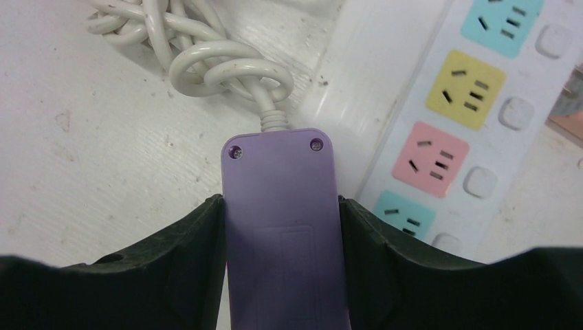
Weighing the purple power strip at column 278, row 185 against pixel column 510, row 154 for camera distance, the nearer is the purple power strip at column 278, row 185.
The camera's distance to pixel column 142, row 111 comes out to 7.7 inches.
Pixel column 179, row 249 lies at roughly 3.2 inches from the camera.
Measured point to point, the purple power strip at column 278, row 185 and pixel column 513, row 25 are 6.0 inches apart.
Measured point to point, pixel column 179, row 249 and pixel column 40, row 165 are 7.3 inches apart.
From where the picture was taken, pixel column 513, row 25 is about 6.1 inches away.
